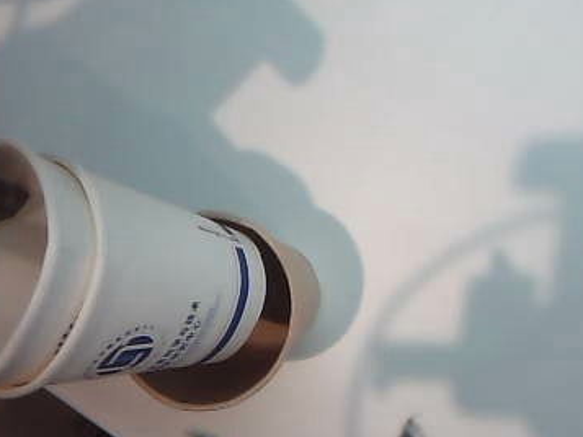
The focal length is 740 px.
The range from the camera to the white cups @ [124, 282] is 8.6 inches.
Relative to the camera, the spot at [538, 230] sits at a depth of 14.2 inches.
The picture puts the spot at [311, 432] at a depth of 15.2 inches.
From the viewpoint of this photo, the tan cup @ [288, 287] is 11.8 inches away.
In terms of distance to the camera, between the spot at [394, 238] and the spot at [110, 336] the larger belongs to the spot at [394, 238].
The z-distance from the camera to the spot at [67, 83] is 16.9 inches.
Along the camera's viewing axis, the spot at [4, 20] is 17.4 inches out.
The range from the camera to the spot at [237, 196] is 15.8 inches.
